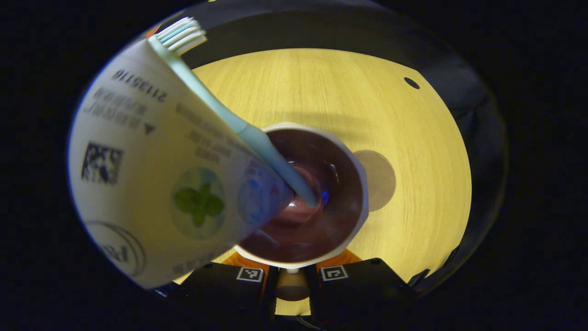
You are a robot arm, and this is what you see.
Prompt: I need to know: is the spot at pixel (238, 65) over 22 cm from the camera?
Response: Yep.

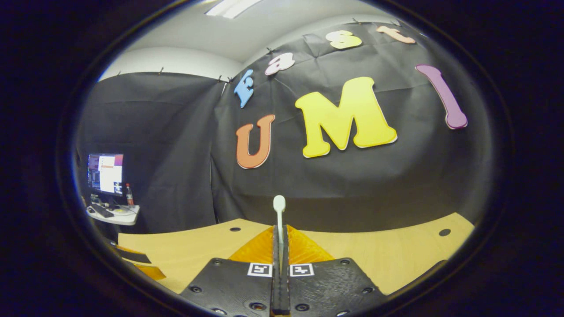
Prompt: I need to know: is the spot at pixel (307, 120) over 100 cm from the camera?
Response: Nope.

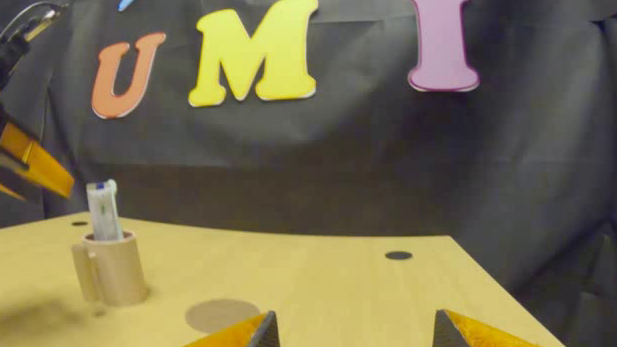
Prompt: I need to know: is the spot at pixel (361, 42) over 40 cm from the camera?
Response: Yep.

